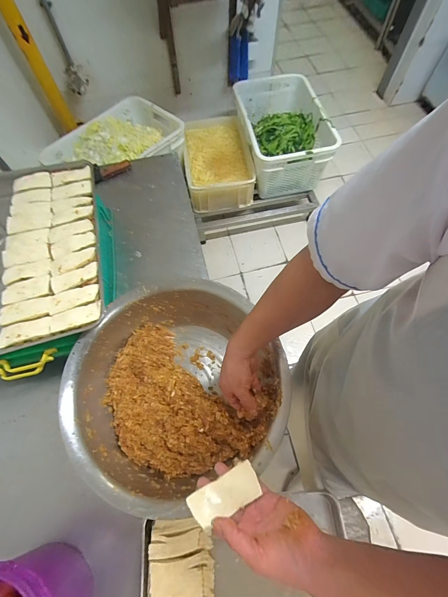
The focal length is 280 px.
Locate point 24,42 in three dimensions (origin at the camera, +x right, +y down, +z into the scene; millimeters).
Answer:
(-952, -1224, 1330)

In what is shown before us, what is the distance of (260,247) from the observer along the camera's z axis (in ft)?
5.820

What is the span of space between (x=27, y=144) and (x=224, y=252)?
1164 mm

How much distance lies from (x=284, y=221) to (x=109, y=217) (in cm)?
122.9

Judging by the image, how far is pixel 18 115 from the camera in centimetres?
130.9

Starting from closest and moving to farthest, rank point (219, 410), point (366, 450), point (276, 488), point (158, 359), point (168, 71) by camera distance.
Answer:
point (366, 450)
point (219, 410)
point (158, 359)
point (276, 488)
point (168, 71)

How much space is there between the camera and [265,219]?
1.718 m

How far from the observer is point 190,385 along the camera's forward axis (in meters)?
0.655

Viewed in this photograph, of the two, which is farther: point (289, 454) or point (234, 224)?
point (234, 224)

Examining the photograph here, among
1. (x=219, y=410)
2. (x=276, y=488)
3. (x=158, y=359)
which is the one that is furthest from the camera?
(x=276, y=488)

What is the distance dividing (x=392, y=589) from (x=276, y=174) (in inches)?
62.86

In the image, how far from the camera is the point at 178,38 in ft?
4.663

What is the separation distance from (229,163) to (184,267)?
1.091 meters

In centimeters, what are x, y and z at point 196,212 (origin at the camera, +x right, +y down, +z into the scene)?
(-16.4, -51.9, 167.5)

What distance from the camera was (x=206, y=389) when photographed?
0.715 metres

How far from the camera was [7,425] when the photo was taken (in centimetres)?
67.9

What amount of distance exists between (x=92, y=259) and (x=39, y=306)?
0.162m

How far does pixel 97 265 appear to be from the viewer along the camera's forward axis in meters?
0.694

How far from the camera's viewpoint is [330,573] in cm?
32.9

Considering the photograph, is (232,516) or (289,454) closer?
(232,516)

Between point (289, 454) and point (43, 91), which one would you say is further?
point (43, 91)

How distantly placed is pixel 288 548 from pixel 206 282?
49.6cm

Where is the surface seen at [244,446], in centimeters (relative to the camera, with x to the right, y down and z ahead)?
(4.1, 30.1, 56.7)
